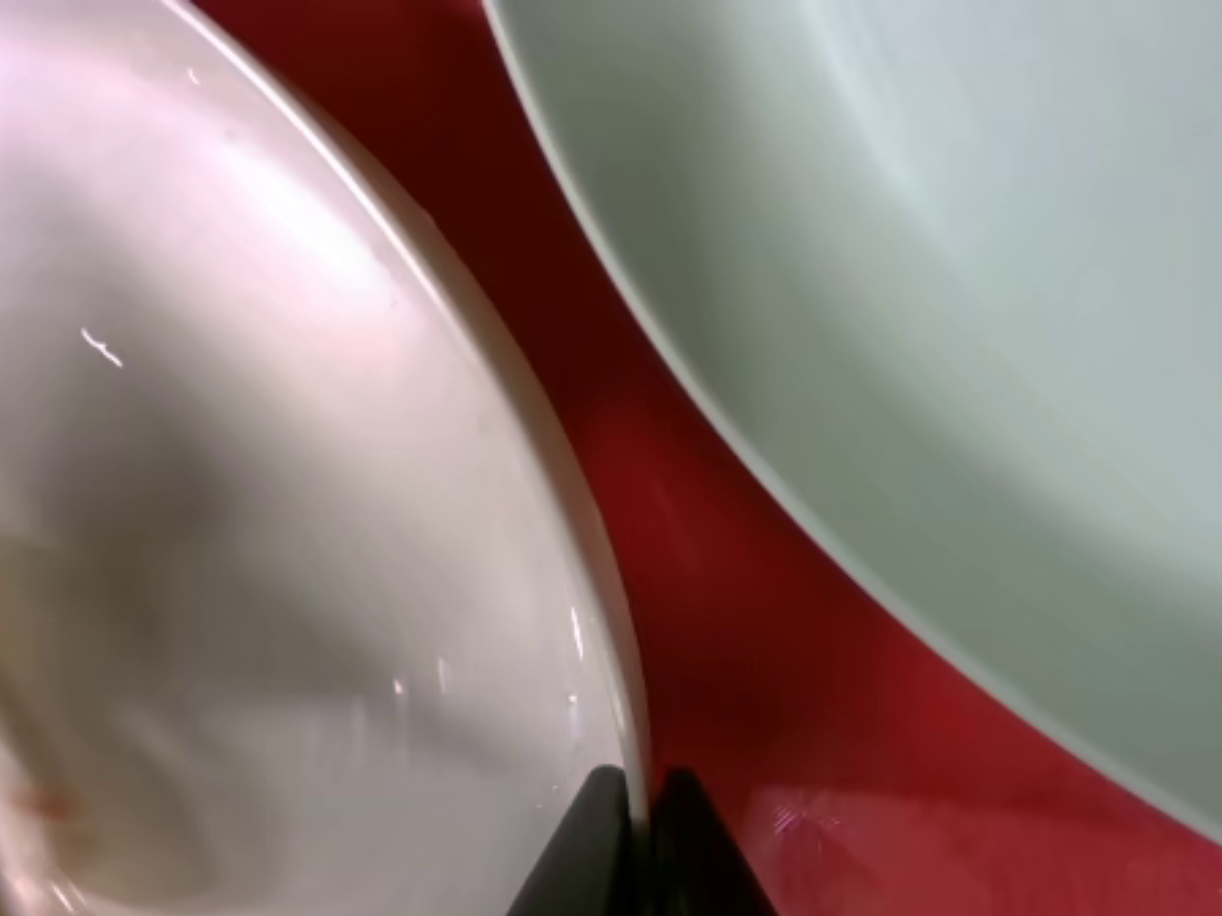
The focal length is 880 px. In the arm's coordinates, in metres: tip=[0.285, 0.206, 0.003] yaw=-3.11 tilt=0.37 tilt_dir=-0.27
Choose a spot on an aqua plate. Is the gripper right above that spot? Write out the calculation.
Aqua plate: at (1085, 299)
Where the gripper would land: (678, 741)
Offset right in the picture ≈ 0.036 m
Offset up in the picture ≈ 0.055 m
Picture right, in the arm's axes = (cos(yaw), sin(yaw)) = (cos(-3.11), sin(-3.11)) = (-1.000, -0.032)
Picture up, in the arm's axes = (-sin(yaw), cos(yaw)) = (0.032, -1.000)
Move = offset right × picture right + offset up × picture up = 0.036 × (-1.000, -0.032) + 0.055 × (0.032, -1.000) = (-0.034, -0.056) m
Goal = tip + move = (0.285, 0.206) + (-0.034, -0.056) = (0.251, 0.150) m
Distance to move = √((-0.034)² + (-0.056)²) = 0.066 m
Lined up (within 0.02 m)? 0.066 ≥ 0.02, so no
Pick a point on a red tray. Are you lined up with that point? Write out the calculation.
Red tray: at (871, 733)
Where the gripper would land: (678, 741)
Offset right in the picture ≈ 0.022 m
Offset up in the picture ≈ 0.006 m
Picture right, in the arm's axes = (cos(yaw), sin(yaw)) = (cos(-3.11), sin(-3.11)) = (-1.000, -0.032)
Picture up, in the arm's axes = (-sin(yaw), cos(yaw)) = (0.032, -1.000)
Move = offset right × picture right + offset up × picture up = 0.022 × (-1.000, -0.032) + 0.006 × (0.032, -1.000) = (-0.022, -0.007) m
Goal = tip + move = (0.285, 0.206) + (-0.022, -0.007) = (0.263, 0.199) m
Distance to move = √((-0.022)² + (-0.007)²) = 0.023 m
Lined up (within 0.02 m)? 0.023 ≥ 0.02, so no
